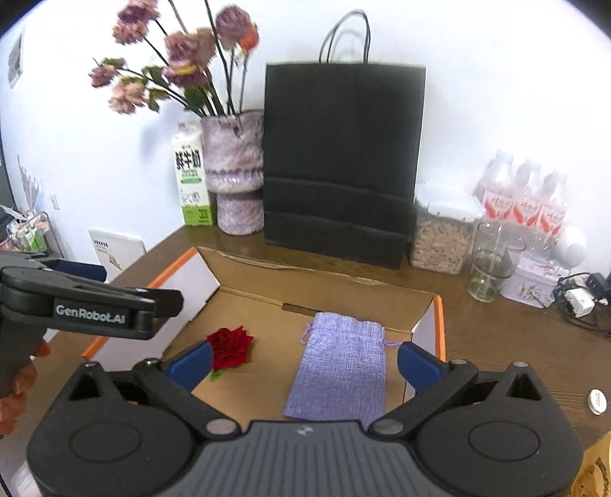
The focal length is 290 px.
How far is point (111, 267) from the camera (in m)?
1.062
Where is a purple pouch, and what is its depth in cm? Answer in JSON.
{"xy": [340, 380], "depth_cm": 28.5}
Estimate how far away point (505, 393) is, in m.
0.062
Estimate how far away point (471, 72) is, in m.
0.325
